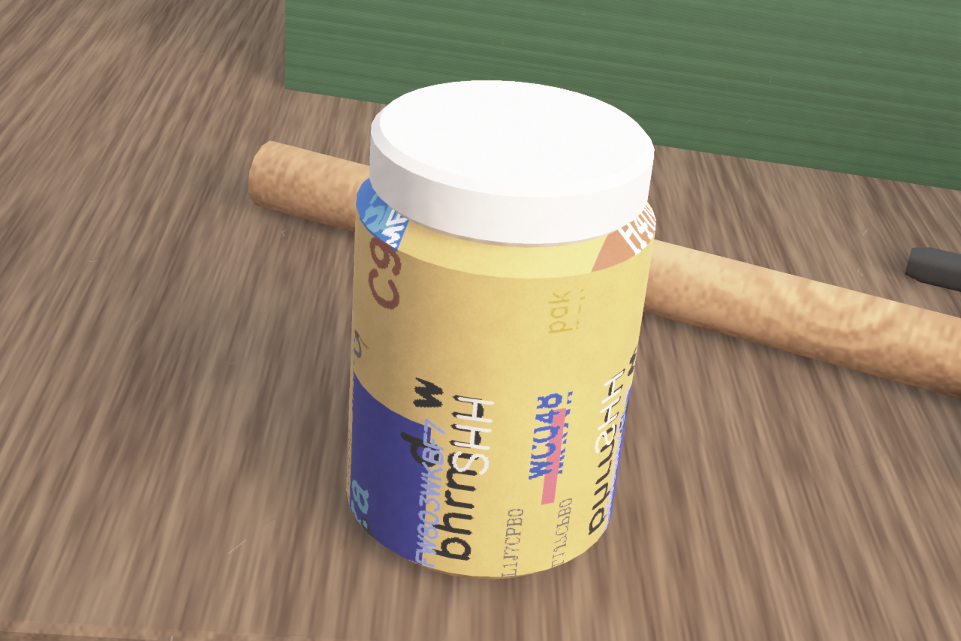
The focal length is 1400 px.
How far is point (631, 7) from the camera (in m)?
0.582
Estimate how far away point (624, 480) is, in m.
0.393
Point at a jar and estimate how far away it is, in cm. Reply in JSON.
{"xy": [495, 323], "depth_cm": 30.8}
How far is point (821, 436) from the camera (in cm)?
42.0
